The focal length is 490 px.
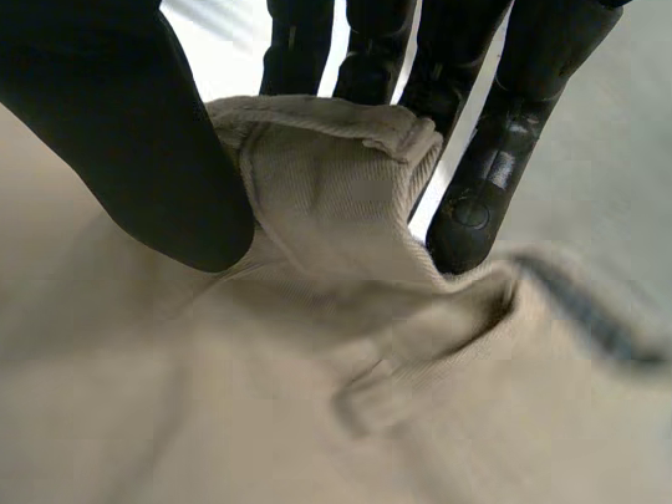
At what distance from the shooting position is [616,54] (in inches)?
24.71

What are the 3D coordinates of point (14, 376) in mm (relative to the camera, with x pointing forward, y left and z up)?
(266, 183, -71)

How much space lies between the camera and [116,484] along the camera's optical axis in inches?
11.11

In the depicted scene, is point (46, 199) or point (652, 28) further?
point (652, 28)

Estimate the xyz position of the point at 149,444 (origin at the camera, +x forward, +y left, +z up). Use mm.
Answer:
(298, 116, -121)

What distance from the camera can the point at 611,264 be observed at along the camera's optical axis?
1.980ft

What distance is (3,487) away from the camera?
0.815ft

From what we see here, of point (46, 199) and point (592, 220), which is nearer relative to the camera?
point (46, 199)

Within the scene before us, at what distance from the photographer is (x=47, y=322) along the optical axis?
0.285 m

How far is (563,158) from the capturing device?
0.650 m

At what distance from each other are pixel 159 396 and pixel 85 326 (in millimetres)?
65

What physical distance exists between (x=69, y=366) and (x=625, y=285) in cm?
58.9

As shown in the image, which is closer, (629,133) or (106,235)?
(106,235)

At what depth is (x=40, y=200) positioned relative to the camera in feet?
0.995

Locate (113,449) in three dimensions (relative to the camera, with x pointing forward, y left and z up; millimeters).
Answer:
(287, 135, -120)

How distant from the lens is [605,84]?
0.631m

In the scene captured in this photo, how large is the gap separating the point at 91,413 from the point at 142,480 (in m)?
0.052

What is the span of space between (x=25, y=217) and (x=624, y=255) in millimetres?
616

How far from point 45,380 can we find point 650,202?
2.081ft

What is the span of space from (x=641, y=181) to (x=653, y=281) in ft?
0.392

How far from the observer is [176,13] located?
0.434 m
